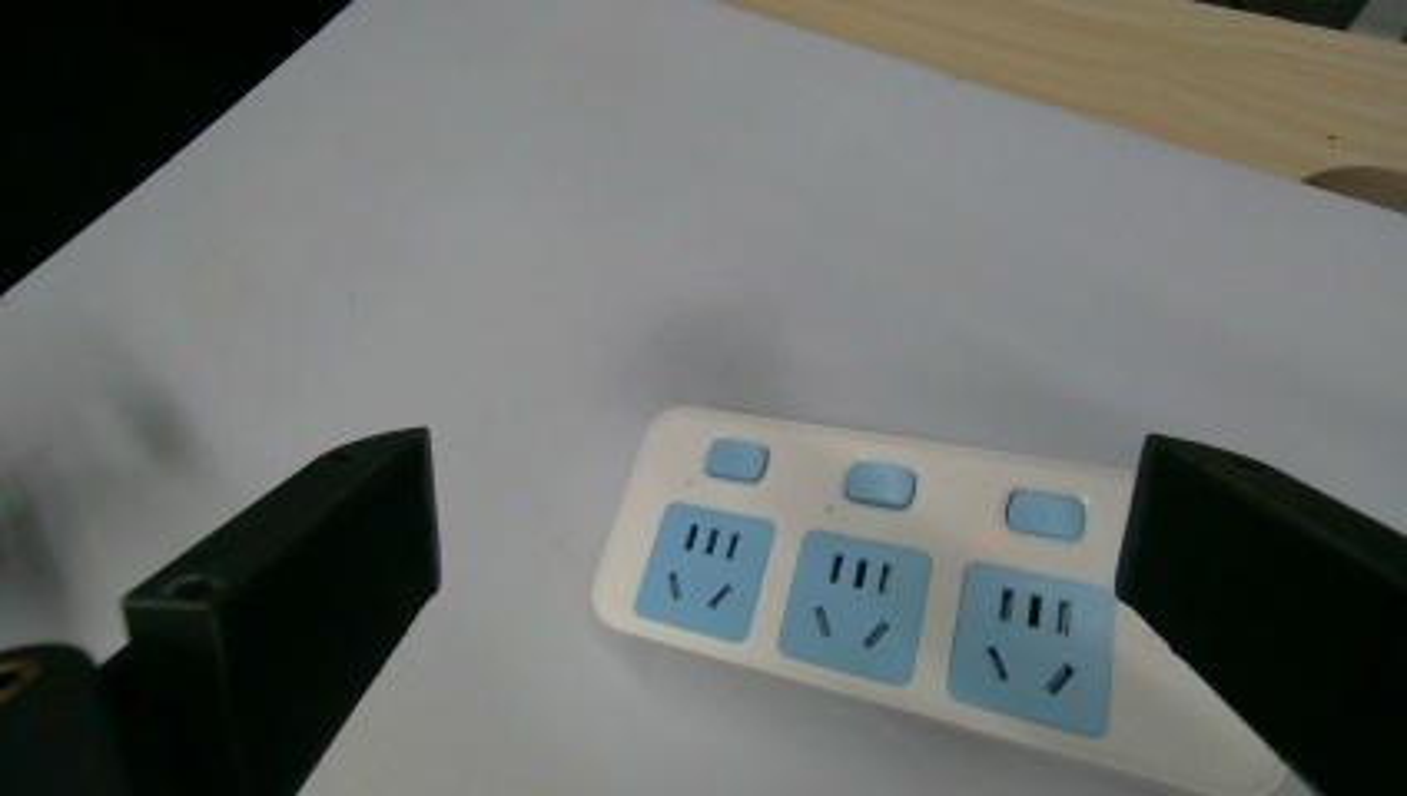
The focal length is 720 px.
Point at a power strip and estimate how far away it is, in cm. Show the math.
Pixel: (871, 565)
Endpoints: (928, 716), (1003, 454)
Size in the image = √((1003 - 928)² + (716 - 454)²) = 273 px
Actual size ≈ 6.9 cm
Distance = focal length · actual size / size in the image = 720 · 6.9 / 273 = 18.2 cm
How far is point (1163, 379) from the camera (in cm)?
21.5
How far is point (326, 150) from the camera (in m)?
0.408
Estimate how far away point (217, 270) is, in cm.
38.5
